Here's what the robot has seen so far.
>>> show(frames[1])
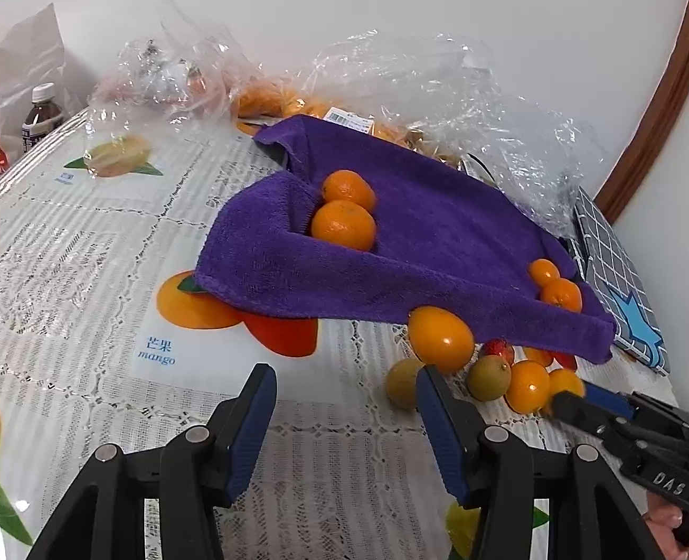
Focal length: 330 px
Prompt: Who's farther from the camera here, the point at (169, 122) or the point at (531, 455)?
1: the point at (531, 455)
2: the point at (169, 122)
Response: 2

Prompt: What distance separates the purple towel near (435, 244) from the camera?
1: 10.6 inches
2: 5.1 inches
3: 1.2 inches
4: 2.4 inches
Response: 1

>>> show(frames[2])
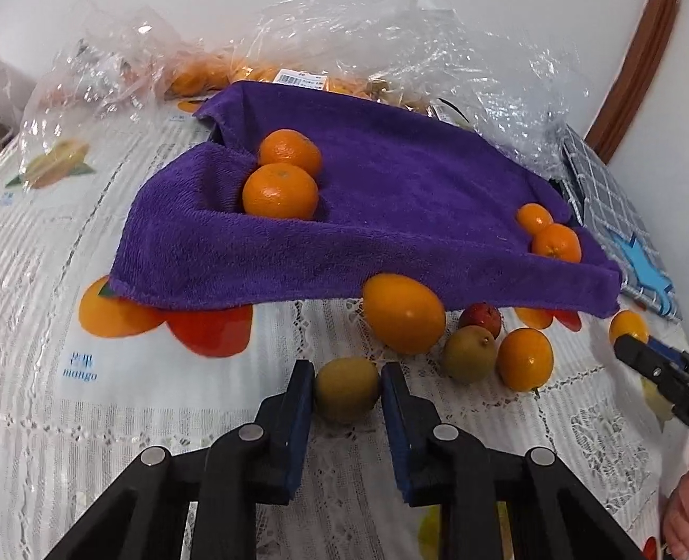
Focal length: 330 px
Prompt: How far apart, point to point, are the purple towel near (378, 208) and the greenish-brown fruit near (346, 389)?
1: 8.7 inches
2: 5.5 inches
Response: 2

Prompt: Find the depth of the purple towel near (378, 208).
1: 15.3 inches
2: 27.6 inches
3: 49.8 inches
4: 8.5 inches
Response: 4

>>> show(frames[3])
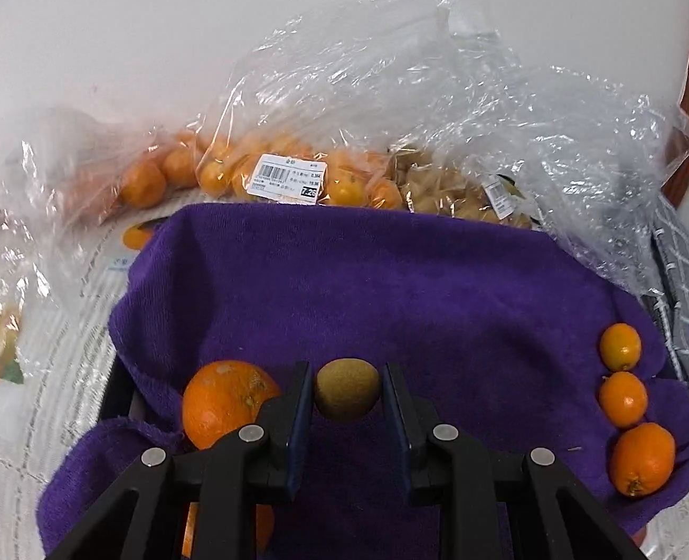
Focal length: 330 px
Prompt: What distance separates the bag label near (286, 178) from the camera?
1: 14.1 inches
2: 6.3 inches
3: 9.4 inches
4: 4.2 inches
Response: 3

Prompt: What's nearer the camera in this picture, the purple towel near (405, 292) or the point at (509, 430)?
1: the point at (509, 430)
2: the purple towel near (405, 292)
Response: 1

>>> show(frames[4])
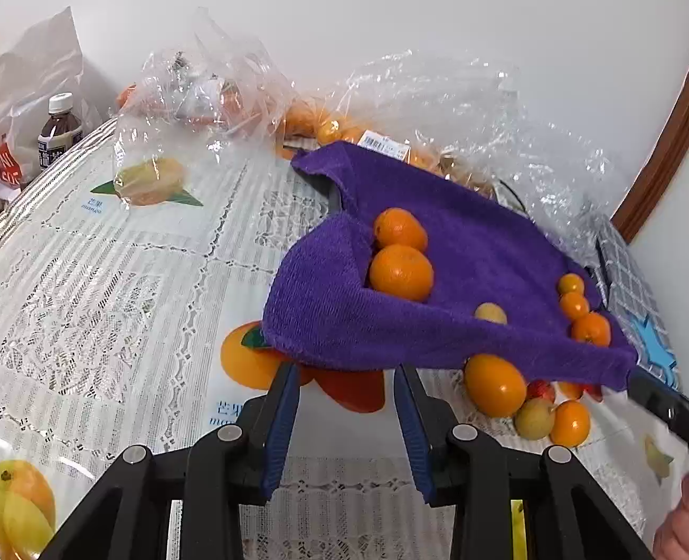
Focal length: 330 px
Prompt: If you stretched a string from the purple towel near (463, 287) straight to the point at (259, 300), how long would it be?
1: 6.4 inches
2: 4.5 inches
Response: 1

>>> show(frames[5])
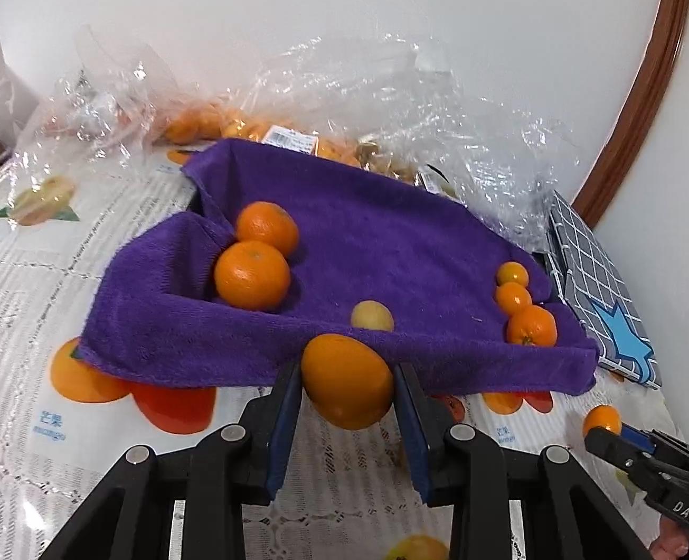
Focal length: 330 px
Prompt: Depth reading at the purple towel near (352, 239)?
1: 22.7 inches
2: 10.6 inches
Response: 2

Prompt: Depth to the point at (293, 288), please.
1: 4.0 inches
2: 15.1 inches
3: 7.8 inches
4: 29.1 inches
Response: 3

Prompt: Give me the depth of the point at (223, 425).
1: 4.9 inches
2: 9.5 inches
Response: 1

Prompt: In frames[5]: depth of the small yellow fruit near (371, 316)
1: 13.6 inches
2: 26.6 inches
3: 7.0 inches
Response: 3

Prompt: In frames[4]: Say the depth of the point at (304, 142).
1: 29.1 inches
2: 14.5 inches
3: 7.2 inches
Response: 2

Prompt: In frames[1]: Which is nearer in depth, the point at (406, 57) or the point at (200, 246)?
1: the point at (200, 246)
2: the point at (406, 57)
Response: 1

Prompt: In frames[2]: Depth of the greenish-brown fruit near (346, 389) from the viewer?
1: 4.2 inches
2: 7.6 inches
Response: 1

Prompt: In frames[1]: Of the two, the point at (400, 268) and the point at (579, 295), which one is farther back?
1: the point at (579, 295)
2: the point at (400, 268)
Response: 1

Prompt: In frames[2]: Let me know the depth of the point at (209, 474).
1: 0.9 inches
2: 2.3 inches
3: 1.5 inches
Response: 2

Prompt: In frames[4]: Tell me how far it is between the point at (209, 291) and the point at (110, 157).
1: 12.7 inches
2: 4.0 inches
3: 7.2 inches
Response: 3

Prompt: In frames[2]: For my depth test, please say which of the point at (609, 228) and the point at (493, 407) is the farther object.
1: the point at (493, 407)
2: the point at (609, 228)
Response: 2

